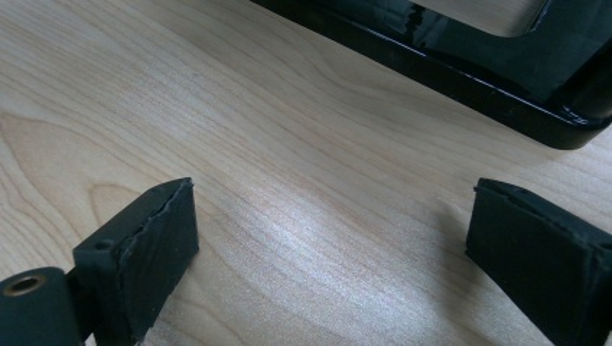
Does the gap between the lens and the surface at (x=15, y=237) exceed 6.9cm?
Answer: yes
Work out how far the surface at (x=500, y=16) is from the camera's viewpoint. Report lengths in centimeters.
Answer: 15.1cm
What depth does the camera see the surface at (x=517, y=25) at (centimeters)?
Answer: 14.8cm
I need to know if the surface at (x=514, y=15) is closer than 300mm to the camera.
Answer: yes
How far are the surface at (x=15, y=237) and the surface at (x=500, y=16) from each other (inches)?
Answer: 8.6in
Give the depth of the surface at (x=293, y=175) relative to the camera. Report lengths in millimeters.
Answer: 111mm
